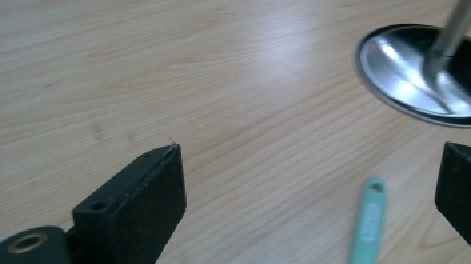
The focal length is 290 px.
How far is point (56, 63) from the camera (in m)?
0.26
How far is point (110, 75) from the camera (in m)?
0.25
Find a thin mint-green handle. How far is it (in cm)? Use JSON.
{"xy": [372, 202], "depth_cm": 17.3}
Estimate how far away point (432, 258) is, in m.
0.16
